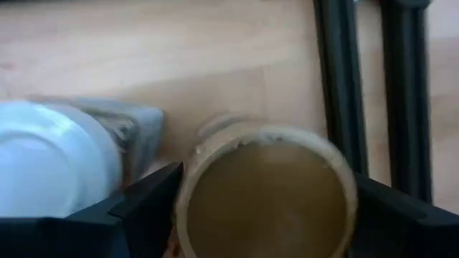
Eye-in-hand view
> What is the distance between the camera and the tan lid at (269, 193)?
0.08 m
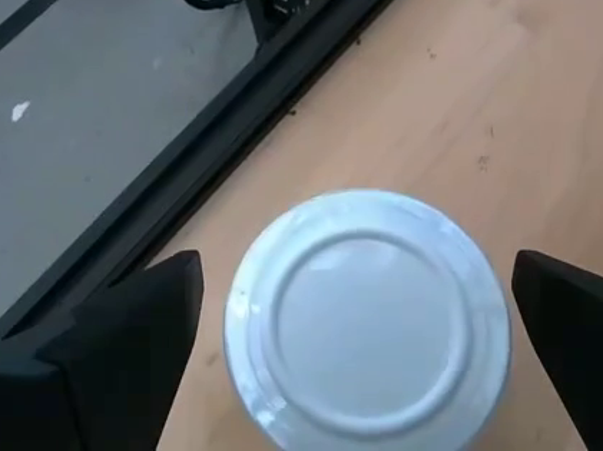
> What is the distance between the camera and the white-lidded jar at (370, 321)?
0.07 m
